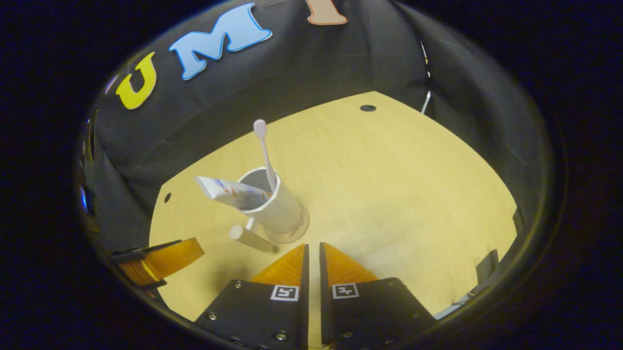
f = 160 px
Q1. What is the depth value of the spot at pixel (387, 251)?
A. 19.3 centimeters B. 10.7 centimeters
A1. A

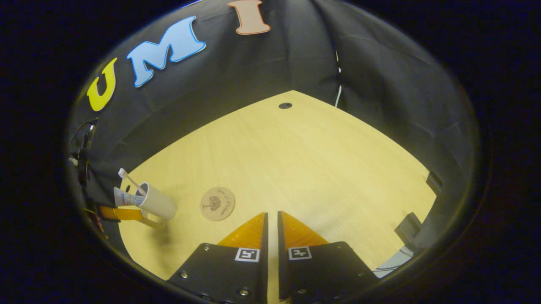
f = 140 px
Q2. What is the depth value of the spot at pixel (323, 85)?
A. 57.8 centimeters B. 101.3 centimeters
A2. A

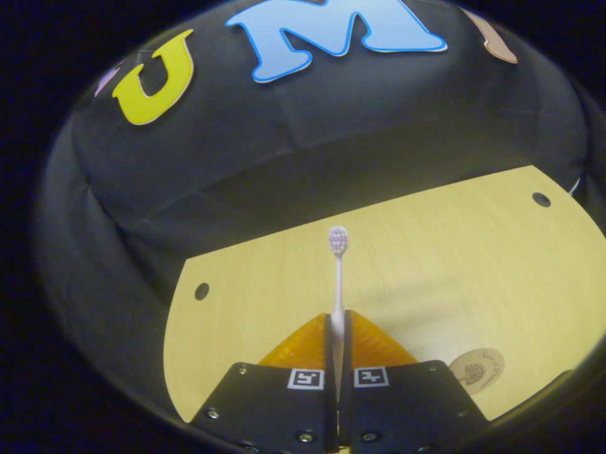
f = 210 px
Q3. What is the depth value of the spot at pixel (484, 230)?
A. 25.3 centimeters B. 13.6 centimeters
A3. A

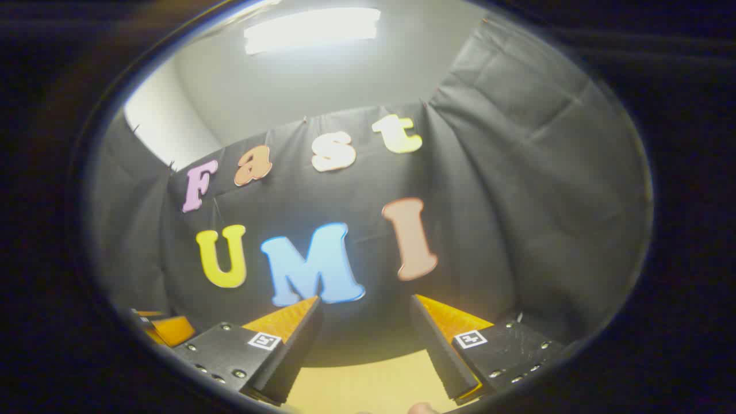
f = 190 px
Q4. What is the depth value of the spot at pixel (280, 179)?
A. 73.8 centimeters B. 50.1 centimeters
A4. B

